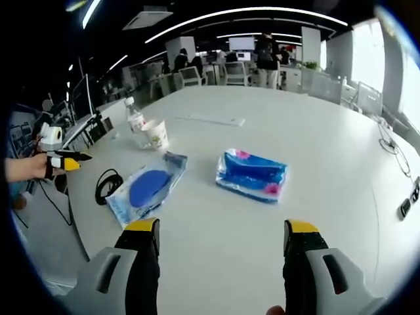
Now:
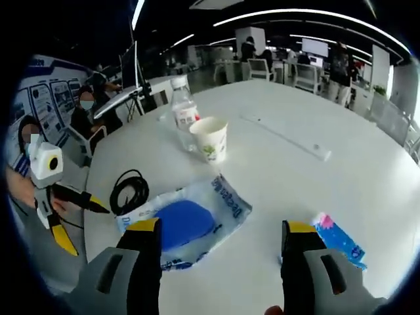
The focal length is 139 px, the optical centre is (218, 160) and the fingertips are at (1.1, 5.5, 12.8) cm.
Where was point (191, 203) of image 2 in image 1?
[152, 171]
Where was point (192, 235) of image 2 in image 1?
[157, 187]
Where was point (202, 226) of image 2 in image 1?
[162, 180]
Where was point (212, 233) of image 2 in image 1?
[169, 181]
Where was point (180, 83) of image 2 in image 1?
[130, 101]
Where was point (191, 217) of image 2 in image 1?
[154, 177]
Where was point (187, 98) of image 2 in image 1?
[136, 111]
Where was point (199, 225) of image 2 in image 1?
[159, 180]
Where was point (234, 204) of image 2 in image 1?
[177, 161]
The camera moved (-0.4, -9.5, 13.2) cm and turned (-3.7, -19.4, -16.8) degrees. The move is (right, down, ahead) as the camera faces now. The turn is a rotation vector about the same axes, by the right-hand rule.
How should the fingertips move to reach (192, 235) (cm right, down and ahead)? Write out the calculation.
In image 1: (157, 187)
Lens distortion: too large to triangulate
Depth ≈ 17.5 cm
Right of the camera ≈ -3.7 cm
Down from the camera ≈ 10.8 cm
From the fingertips = (right, down, depth) - fingertips = (-3.7, 10.8, 17.5) - (1.1, 5.5, 12.8) = (-4.8, 5.3, 4.7) cm
Between the fingers? no
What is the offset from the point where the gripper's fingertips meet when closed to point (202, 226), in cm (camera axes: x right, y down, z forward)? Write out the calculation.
In image 1: (162, 180)
Lens distortion: too large to triangulate
Depth ≈ 18.4 cm
Right of the camera ≈ -2.4 cm
Down from the camera ≈ 9.6 cm
From the fingertips = (right, down, depth) - fingertips = (-2.4, 9.6, 18.4) - (1.1, 5.5, 12.8) = (-3.5, 4.1, 5.6) cm
Between the fingers? no
